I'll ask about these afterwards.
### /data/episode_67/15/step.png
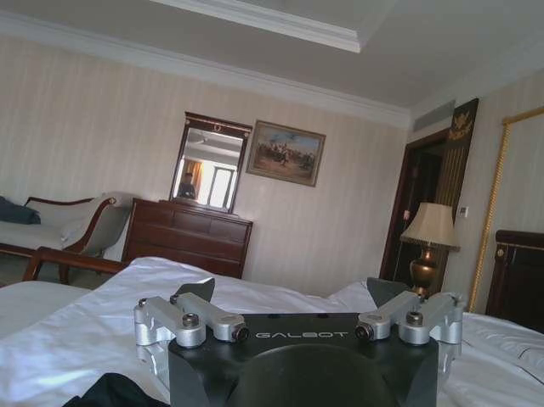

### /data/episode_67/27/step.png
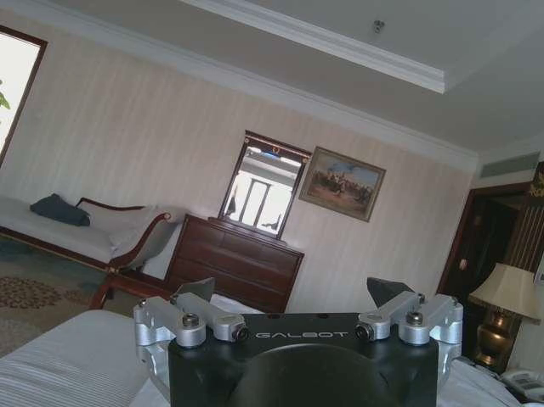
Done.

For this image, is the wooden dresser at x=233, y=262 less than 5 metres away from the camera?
yes

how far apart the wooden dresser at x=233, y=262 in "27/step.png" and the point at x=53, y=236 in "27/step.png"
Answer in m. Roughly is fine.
1.5

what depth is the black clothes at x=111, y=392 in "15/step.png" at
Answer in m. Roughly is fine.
0.5

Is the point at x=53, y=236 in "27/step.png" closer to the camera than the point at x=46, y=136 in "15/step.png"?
yes

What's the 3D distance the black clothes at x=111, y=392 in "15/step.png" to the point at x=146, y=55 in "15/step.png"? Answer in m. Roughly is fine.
3.7

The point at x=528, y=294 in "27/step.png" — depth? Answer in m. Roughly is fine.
2.2

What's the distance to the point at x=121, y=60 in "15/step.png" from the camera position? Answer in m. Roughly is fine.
3.5

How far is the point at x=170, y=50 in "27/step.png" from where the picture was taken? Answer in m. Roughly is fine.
3.5

